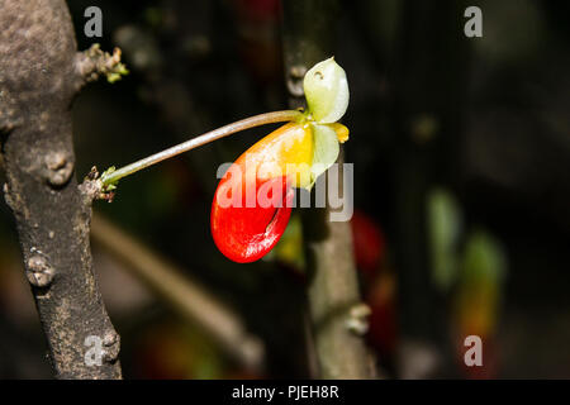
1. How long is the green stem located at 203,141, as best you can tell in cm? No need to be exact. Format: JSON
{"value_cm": 3}
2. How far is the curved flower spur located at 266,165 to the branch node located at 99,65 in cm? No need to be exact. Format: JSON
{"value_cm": 3}
